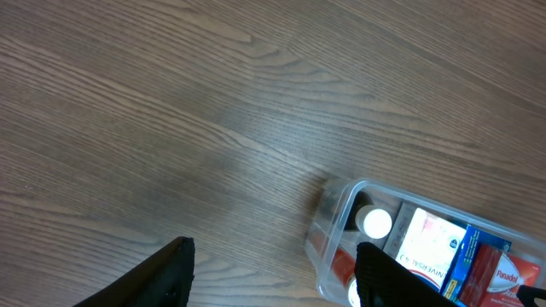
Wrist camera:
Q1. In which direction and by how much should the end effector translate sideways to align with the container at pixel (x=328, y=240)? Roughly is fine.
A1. 57 mm right.

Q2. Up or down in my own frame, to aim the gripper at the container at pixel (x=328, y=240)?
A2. Down.

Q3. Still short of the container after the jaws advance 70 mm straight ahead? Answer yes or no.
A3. Yes.

